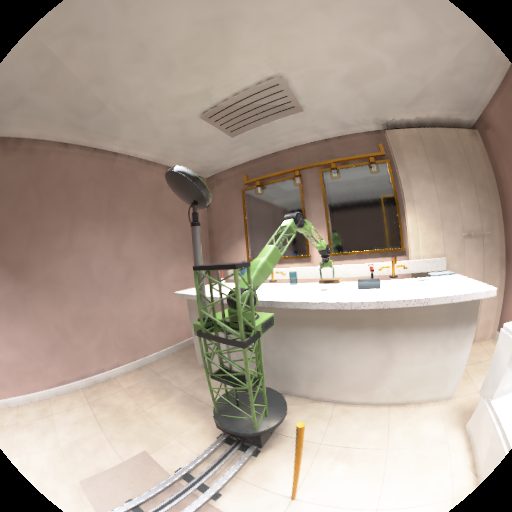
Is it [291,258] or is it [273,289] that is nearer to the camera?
[273,289]

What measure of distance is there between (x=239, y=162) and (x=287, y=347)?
8.591 feet

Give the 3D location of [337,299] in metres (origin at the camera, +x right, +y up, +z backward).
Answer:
(0.512, -0.273, -1.119)

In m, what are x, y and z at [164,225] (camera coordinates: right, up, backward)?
(-1.271, 0.424, -2.455)

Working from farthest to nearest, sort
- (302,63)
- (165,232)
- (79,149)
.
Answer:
1. (165,232)
2. (79,149)
3. (302,63)

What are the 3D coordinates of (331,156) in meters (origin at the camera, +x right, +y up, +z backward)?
(0.961, 1.267, -2.104)

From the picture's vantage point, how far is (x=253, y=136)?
6.752 feet

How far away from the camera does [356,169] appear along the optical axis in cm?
194.5

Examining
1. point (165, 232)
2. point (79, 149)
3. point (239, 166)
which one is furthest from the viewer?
point (239, 166)

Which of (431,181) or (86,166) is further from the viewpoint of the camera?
(86,166)

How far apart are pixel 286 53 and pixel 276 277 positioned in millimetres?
2281

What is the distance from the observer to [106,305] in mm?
1658

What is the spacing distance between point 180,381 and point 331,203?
2.639 meters

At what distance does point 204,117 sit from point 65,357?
2872mm

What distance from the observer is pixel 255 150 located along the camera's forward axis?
2420mm

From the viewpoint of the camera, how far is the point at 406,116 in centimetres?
131.8

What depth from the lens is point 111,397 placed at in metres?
1.130

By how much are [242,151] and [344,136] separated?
1404mm

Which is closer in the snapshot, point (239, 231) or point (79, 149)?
point (79, 149)

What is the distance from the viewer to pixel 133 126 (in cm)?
140.7

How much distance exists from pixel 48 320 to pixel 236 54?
9.285 feet

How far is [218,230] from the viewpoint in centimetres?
309.5

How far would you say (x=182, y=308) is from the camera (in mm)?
2620
